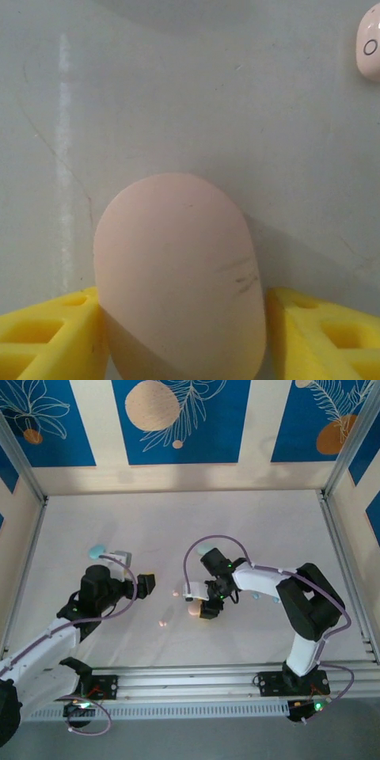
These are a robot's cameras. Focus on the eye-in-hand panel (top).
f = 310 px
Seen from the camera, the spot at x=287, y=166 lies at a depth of 4 in.
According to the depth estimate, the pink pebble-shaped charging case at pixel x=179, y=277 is 3 in from the camera.
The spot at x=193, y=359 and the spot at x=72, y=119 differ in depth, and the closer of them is the spot at x=193, y=359.
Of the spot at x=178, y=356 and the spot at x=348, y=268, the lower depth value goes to the spot at x=178, y=356.
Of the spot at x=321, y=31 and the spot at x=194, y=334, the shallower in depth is the spot at x=194, y=334.
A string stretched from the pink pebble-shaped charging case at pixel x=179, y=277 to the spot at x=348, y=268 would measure 2 in.
